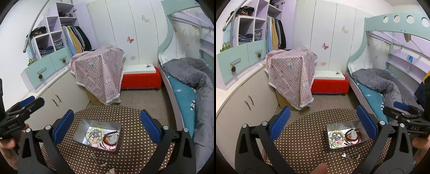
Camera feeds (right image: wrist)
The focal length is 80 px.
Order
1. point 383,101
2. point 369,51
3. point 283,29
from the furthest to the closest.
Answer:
point 369,51, point 283,29, point 383,101

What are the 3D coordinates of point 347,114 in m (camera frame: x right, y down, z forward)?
(0.119, 0.154, 0.375)

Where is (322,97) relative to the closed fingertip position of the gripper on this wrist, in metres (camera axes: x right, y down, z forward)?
(-0.017, 0.244, 1.387)

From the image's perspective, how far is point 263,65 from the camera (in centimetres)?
73.0

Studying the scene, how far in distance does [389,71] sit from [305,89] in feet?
6.594

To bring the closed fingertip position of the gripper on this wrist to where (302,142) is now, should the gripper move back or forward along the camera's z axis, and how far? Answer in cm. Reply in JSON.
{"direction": "forward", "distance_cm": 10.7}

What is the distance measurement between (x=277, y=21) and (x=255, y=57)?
687 mm

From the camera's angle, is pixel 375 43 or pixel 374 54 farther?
pixel 374 54

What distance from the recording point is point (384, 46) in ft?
4.701

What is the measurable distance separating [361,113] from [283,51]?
1.228 meters

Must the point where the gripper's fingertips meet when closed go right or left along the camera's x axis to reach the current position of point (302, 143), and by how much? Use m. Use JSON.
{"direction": "left", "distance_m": 0.078}

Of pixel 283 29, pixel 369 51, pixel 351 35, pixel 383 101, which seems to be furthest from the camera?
pixel 369 51

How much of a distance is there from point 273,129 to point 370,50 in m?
1.934

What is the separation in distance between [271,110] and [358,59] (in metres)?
1.820

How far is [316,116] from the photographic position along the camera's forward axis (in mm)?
354

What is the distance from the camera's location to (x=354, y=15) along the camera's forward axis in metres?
1.126

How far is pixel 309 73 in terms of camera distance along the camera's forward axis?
1196 millimetres

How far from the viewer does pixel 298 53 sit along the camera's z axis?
963 millimetres

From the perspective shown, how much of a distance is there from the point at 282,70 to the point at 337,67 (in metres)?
1.122

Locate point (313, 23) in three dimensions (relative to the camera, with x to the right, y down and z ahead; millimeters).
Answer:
(-170, -1054, 1201)

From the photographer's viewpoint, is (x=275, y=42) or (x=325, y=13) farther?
(x=325, y=13)

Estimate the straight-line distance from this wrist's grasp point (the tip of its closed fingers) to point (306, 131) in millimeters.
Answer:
230

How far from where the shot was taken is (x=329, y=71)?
161.9 cm

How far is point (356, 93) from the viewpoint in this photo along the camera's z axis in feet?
3.994

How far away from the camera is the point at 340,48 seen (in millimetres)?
1475

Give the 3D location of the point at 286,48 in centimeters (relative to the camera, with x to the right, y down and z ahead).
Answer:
(-65.7, -61.5, 127.7)

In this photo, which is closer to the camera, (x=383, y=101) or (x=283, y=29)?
(x=383, y=101)
